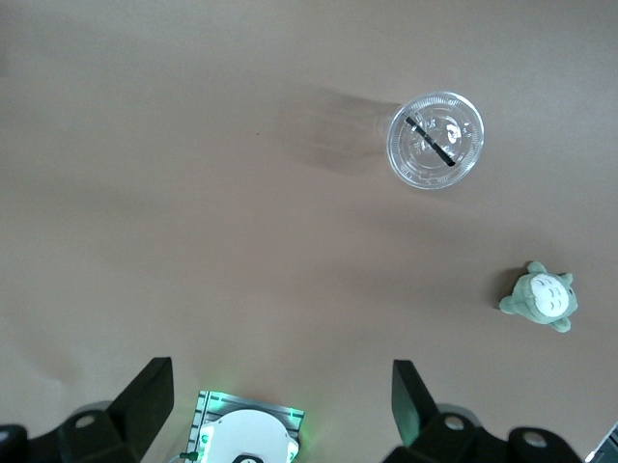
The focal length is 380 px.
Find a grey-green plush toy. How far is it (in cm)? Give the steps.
Location: (544, 296)
Edges: (516, 285), (577, 307)
Size in the image = √((577 - 516)² + (307 - 285)²) = 65 px
Actual size ≈ 9.8 cm
Depth = focal length · actual size / size in the image = 380 · 9.8 / 65 = 57.3 cm
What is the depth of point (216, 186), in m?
0.535
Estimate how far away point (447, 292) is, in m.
0.601
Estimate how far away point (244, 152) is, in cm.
51.8
